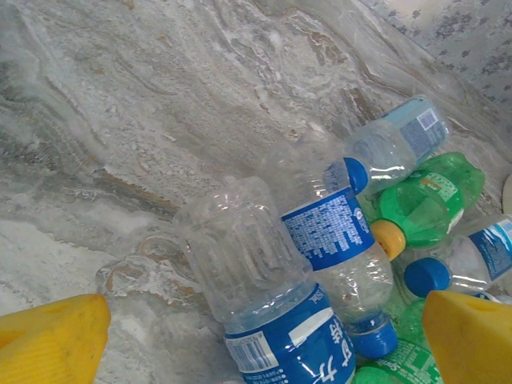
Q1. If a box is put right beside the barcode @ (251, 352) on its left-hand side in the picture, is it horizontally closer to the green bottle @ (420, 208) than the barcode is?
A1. No.

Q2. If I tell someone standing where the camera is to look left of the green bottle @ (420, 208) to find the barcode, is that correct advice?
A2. Yes.

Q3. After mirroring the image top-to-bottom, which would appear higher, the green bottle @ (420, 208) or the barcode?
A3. The barcode.

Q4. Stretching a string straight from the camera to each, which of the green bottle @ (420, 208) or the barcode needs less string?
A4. The barcode.

